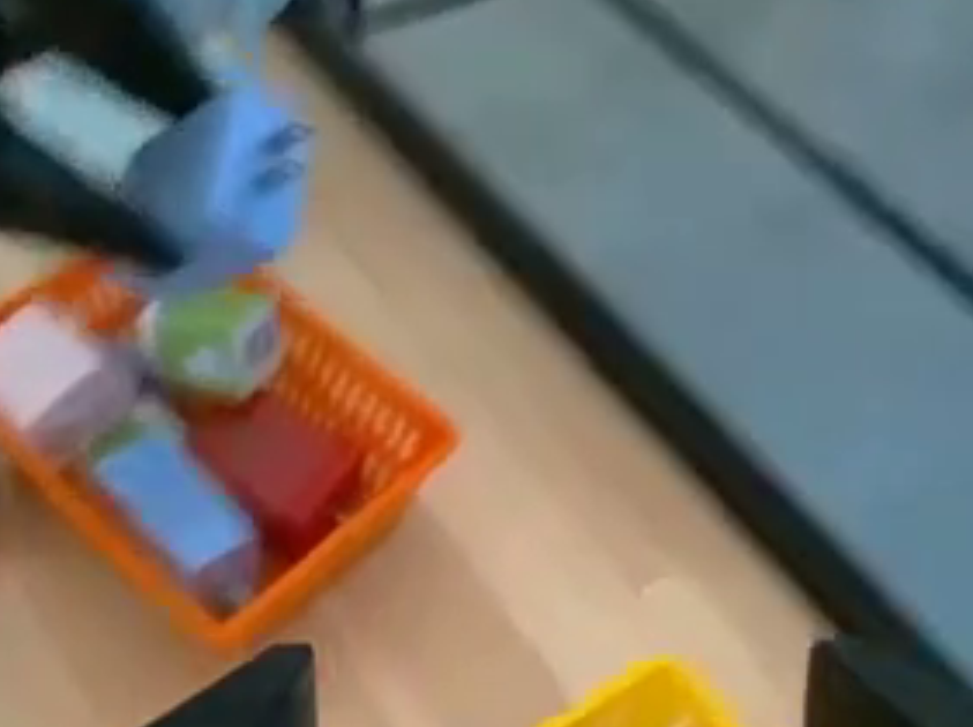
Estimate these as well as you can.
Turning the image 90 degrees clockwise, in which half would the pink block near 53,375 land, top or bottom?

top

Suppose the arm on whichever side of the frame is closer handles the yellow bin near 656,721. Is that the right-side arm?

yes

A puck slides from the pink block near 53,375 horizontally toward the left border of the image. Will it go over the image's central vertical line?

no

